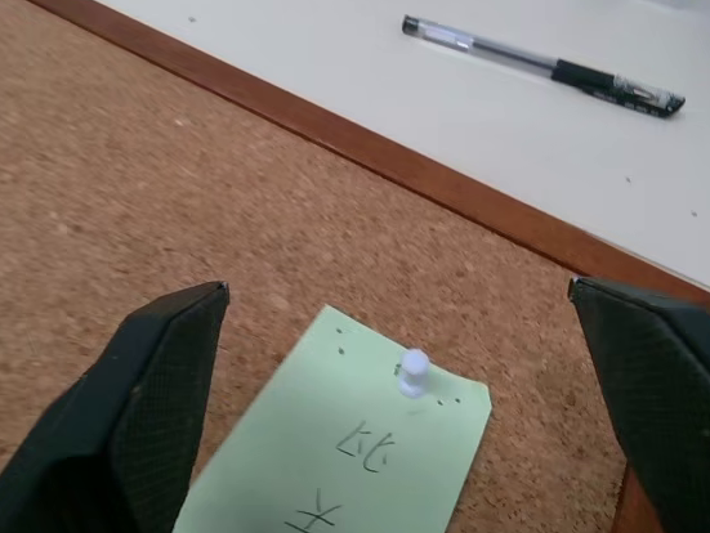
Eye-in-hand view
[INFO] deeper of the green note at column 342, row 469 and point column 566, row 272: point column 566, row 272
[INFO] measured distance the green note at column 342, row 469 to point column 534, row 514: 44 millimetres
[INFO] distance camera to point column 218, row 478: 109 millimetres
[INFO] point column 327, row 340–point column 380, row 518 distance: 44 millimetres
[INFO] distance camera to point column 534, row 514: 114 millimetres
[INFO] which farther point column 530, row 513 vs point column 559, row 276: point column 559, row 276
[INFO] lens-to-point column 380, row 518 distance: 109 millimetres
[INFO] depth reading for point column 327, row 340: 134 millimetres
